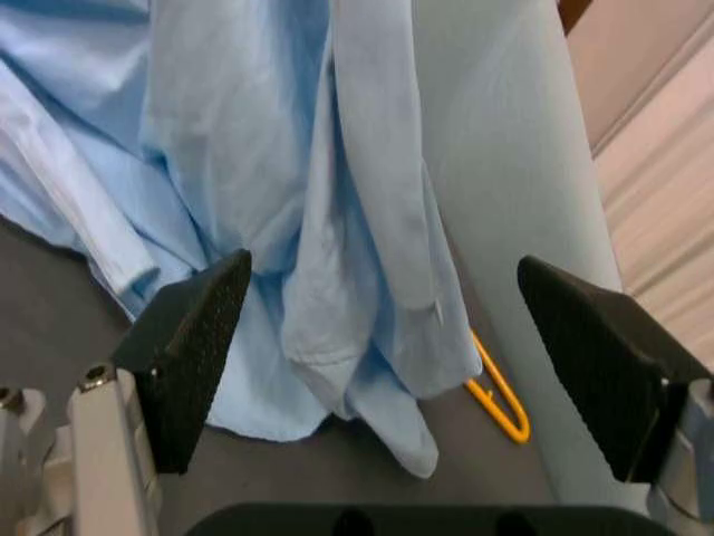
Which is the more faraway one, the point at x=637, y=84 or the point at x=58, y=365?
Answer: the point at x=637, y=84
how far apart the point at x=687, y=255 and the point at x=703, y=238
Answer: about 4 centimeters
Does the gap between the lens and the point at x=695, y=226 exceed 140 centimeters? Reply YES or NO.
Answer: NO
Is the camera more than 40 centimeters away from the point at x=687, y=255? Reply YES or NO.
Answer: YES
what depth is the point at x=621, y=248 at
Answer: about 97 centimeters
